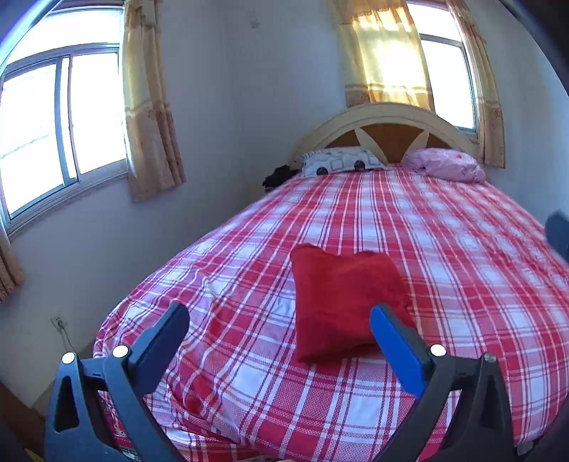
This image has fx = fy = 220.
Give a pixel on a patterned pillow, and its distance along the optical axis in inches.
(339, 162), 52.6 in
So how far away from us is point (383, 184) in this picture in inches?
39.5
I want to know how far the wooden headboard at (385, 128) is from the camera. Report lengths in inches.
58.6
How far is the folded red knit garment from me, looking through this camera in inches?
12.3
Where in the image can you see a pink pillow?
(444, 165)
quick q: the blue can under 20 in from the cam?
Can't see any blue can
